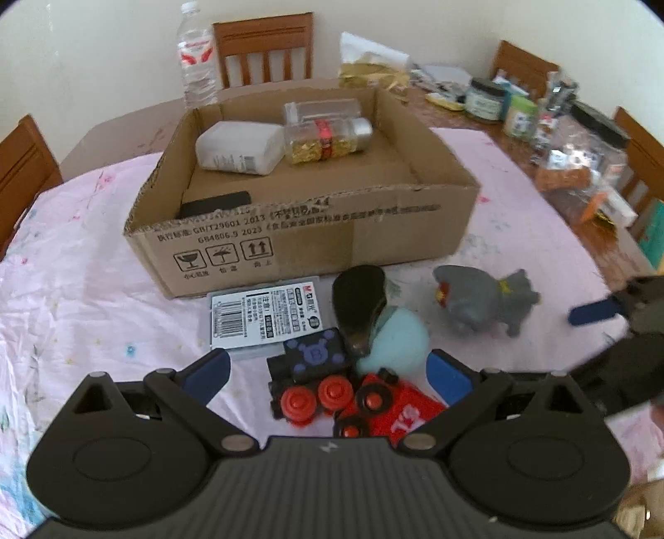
Question: Judging by depth only, is the spot at pixel (159, 149) nearer to the viewer than the spot at pixel (276, 230)? Write 1 for yes and 0 for no.
Answer: 0

Question: Judging by depth only, is the spot at pixel (367, 211) nearer to the viewer than the spot at pixel (433, 125)? Write 1 for yes and 0 for no.
Answer: 1

Question: Judging by depth only, is the spot at pixel (365, 243) nearer to the viewer than the spot at pixel (117, 455)? Write 1 for yes and 0 for no.
Answer: 0

Question: How far back from the lens is the spot at pixel (356, 30)? Reply in plain English.
Answer: 97.4 centimeters or so.

Question: Between the spot at pixel (356, 30) and the spot at pixel (365, 243), how far is it? Reply in plain English.
Answer: Estimated: 126.3 centimeters.

Question: What is the distance between the spot at pixel (433, 125) and the spot at pixel (117, 455), measured point to point? Reply in plain English.
Answer: The distance is about 53.6 centimeters.

Question: If you stretched a string from the spot at pixel (159, 149) straight to the spot at pixel (276, 230), how long would it be? Reply in plain English.
Answer: Just about 34.8 centimeters.

